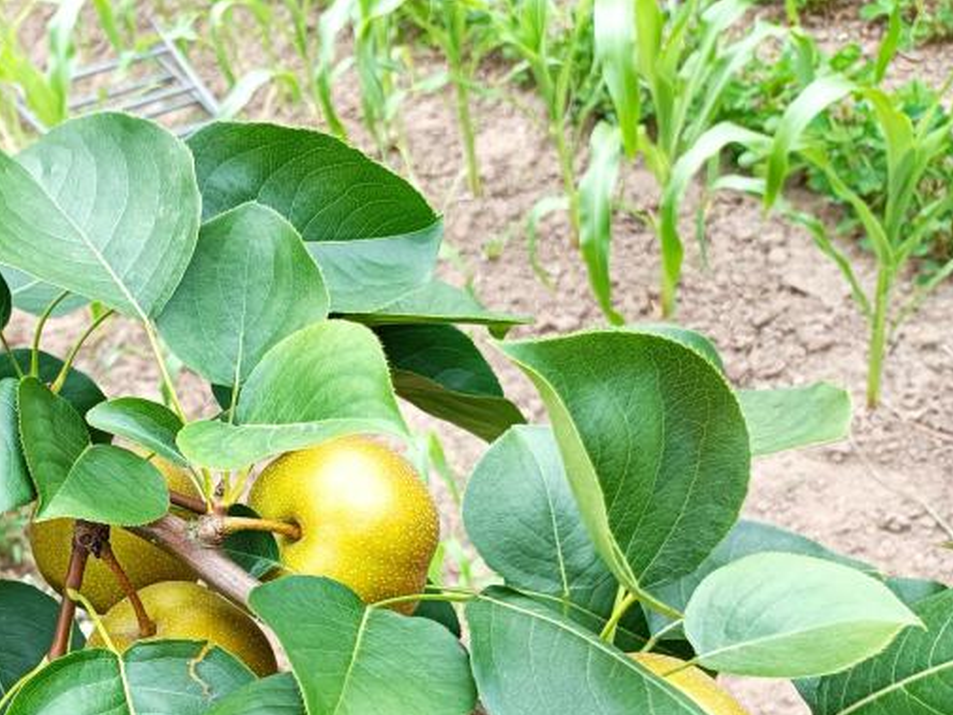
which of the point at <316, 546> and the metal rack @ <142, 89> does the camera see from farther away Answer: metal rack @ <142, 89>
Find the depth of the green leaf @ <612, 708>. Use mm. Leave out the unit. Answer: 586
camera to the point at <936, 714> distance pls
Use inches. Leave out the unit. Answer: 25.3
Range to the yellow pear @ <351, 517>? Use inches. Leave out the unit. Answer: 26.3
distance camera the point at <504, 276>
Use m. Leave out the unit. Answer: 2.797
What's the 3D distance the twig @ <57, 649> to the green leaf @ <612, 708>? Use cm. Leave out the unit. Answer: 20.4
